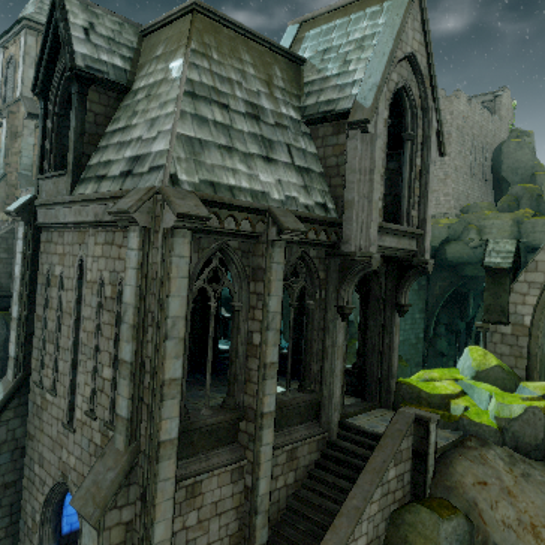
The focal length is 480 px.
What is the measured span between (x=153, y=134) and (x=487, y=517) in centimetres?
1336

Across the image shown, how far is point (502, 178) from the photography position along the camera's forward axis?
52.0 metres

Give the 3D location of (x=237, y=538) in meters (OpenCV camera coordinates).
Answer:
(-0.97, 6.78, 12.62)

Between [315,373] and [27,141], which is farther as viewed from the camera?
[27,141]

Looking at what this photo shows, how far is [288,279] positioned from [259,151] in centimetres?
376

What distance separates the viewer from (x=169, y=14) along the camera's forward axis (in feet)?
46.4

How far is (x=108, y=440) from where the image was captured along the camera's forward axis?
10553mm

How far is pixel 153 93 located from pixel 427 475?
513 inches

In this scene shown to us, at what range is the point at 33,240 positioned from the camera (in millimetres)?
14405

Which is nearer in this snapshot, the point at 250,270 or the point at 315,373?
the point at 250,270

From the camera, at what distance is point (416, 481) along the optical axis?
14.4m

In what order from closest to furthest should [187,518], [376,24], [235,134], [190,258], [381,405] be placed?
[190,258], [187,518], [235,134], [376,24], [381,405]

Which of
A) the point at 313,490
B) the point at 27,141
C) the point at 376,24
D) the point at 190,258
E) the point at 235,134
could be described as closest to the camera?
the point at 190,258

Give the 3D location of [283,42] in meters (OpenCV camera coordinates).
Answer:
(0.39, -9.31, 18.99)

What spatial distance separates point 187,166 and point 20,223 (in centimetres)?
711

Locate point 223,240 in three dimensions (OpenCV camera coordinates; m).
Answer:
(-1.26, -0.84, 11.93)

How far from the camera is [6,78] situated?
102 ft

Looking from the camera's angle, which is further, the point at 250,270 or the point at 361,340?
the point at 361,340

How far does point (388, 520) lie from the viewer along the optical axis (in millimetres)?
13618

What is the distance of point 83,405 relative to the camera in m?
12.4

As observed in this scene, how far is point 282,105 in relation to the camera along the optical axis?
1530cm

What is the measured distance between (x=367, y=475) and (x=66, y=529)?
34.2ft

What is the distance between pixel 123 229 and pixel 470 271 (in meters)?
37.8
